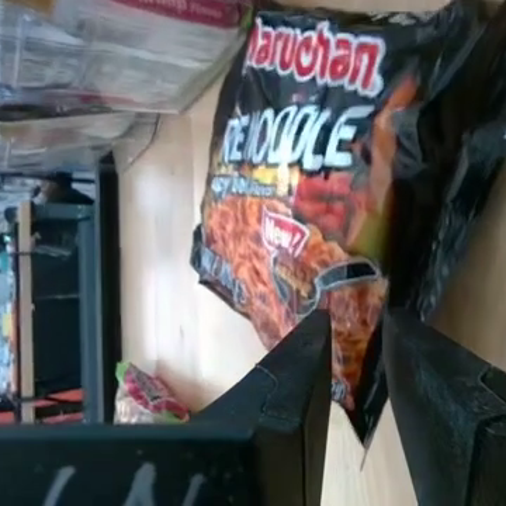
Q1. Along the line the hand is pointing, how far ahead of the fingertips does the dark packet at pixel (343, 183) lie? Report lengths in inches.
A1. 1.0

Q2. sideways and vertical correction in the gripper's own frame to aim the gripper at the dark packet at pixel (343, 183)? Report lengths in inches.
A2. left 0.1, up 1.3

